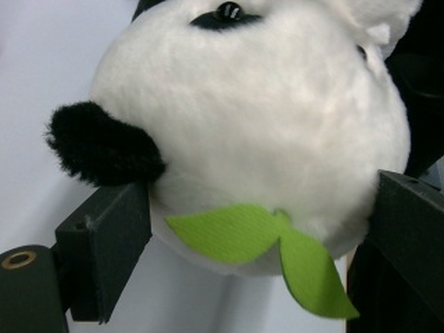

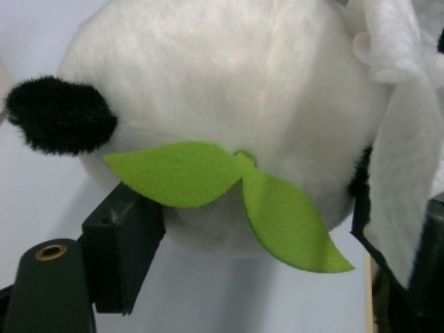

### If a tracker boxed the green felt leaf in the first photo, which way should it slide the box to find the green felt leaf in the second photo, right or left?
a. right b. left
b

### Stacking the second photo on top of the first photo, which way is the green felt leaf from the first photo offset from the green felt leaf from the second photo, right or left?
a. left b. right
b

